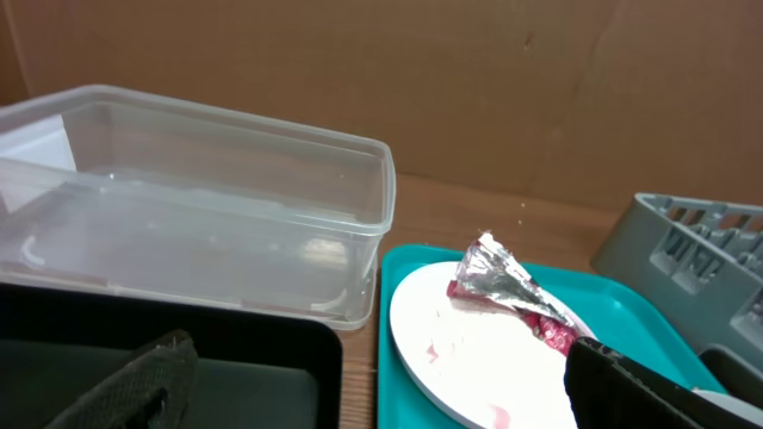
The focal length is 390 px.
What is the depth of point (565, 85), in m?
0.57
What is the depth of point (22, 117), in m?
0.30
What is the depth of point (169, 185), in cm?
43.7
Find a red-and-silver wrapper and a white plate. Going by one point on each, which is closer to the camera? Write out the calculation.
Red-and-silver wrapper: at (494, 281), depth ≈ 34.7 cm
White plate: at (502, 393), depth ≈ 28.8 cm
Compare the depths: 28.8 < 34.7
Closer to the camera: white plate
